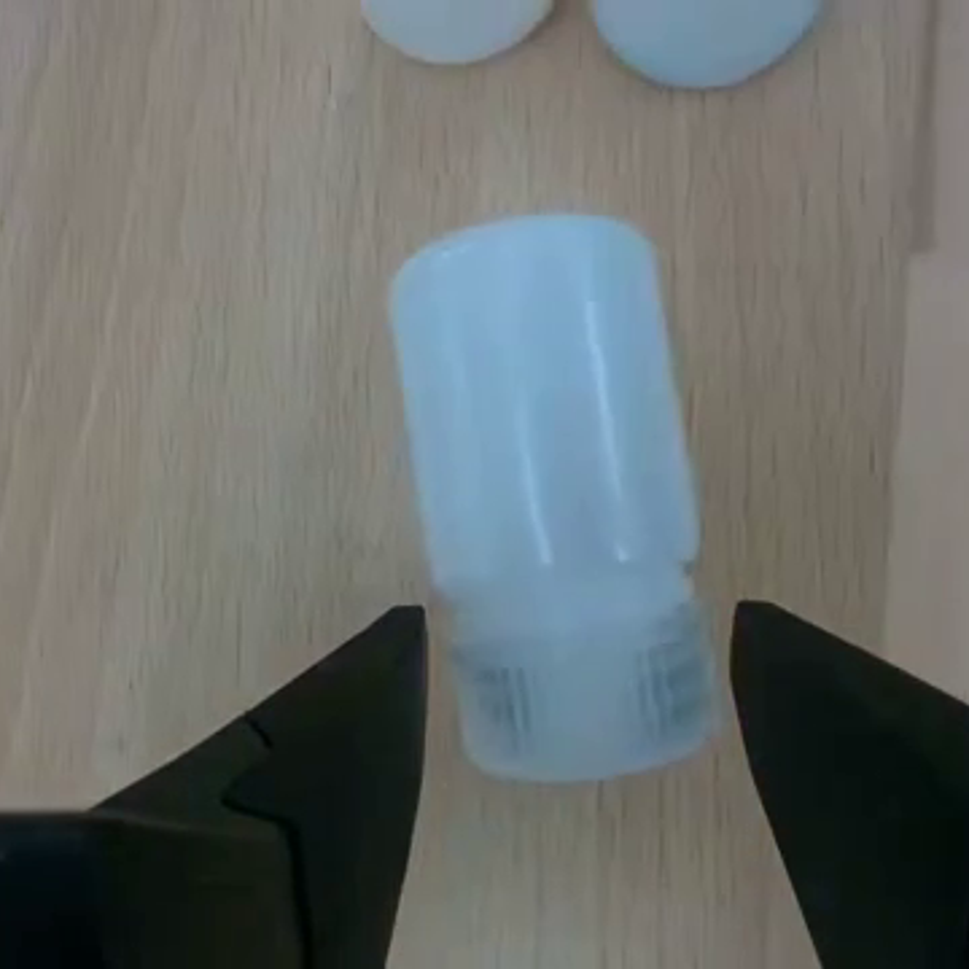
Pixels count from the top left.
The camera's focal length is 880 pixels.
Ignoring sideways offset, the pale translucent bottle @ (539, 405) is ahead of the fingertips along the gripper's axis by 0.8 centimeters.
